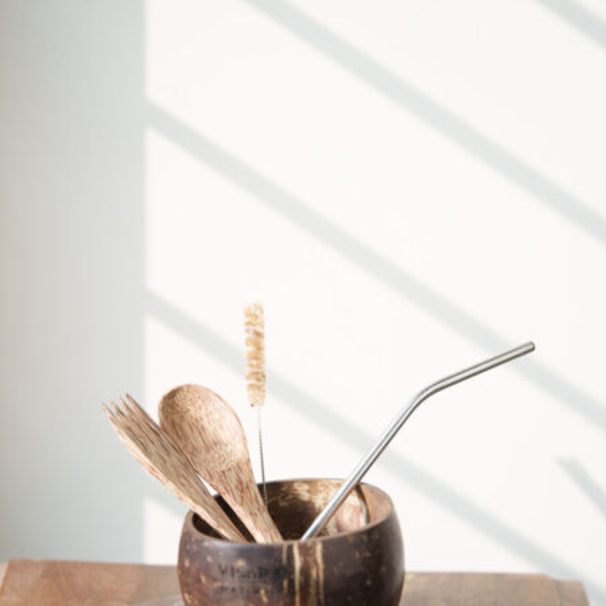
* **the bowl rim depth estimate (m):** 0.585
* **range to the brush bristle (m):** 0.628
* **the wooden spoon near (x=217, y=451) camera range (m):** 0.646
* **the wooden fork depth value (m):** 0.592
